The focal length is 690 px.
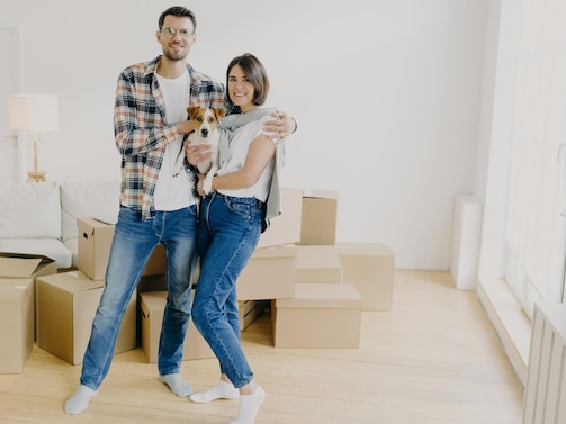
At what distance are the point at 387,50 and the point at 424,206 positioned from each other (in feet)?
4.24

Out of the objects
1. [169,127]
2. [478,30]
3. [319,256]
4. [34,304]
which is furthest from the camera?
[478,30]

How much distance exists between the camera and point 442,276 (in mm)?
5514

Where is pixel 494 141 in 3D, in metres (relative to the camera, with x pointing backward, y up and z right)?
(-4.92, 0.50, 1.49)

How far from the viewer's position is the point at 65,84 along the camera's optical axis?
19.5 feet

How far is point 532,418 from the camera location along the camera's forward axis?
2.46m

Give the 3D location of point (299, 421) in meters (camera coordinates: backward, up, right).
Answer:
(-2.92, -0.88, 0.07)

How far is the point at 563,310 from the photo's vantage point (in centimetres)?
244

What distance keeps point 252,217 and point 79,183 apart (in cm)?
266

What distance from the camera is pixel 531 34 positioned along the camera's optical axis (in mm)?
4306

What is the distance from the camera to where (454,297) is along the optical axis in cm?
489

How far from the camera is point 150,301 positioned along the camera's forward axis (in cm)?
350

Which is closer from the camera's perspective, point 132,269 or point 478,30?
point 132,269

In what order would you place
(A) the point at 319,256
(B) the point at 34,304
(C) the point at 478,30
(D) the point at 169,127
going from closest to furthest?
(D) the point at 169,127, (B) the point at 34,304, (A) the point at 319,256, (C) the point at 478,30

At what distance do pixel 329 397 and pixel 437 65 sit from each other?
3.24m

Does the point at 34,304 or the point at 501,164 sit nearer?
the point at 34,304

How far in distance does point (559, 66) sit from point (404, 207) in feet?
7.66

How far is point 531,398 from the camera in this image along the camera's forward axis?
2488 millimetres

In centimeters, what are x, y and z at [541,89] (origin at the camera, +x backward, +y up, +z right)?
(-387, 68, 143)

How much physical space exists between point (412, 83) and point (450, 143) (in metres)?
0.57

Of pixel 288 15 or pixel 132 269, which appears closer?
pixel 132 269

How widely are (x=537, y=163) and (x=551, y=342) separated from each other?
1824 mm

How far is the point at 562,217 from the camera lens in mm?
3286
